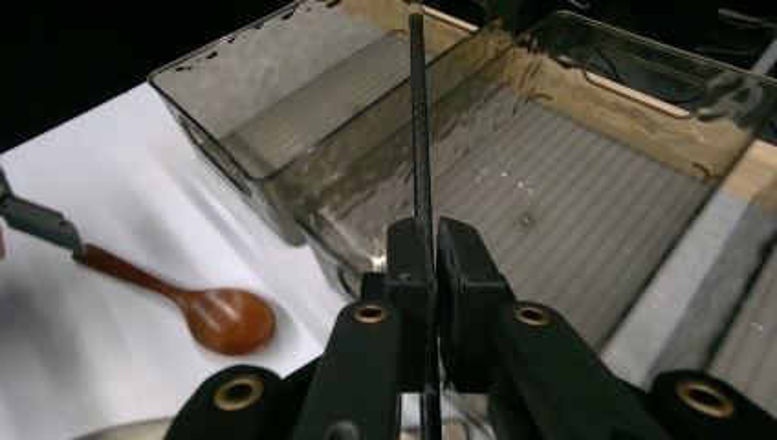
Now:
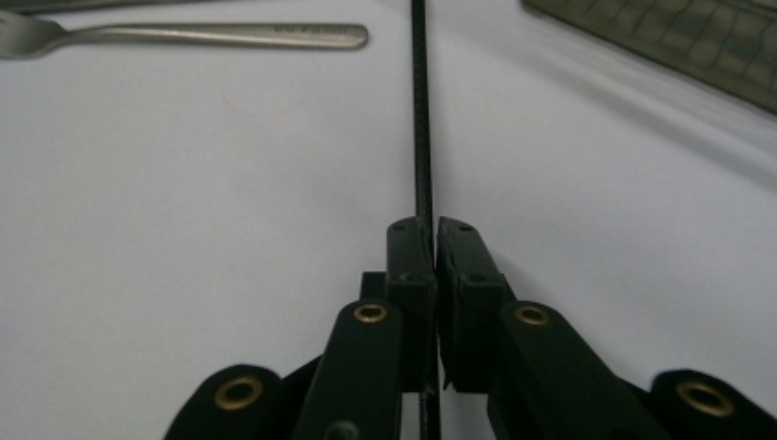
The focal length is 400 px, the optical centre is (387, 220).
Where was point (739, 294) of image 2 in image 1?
out of view
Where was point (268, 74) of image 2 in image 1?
out of view
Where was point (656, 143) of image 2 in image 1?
out of view
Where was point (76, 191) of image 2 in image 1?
out of view
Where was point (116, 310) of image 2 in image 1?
out of view
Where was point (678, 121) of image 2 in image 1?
out of view
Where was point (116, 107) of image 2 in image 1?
out of view
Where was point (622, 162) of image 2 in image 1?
out of view
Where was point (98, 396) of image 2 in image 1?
out of view
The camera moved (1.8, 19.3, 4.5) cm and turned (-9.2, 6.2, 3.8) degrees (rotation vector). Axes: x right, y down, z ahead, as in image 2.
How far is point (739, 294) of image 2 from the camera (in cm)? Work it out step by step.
In image 1: out of view, so can't triangulate
Estimated depth ≈ 11.3 cm
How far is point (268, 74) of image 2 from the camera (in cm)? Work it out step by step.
In image 1: out of view, so can't triangulate
Estimated depth ≈ 15.7 cm
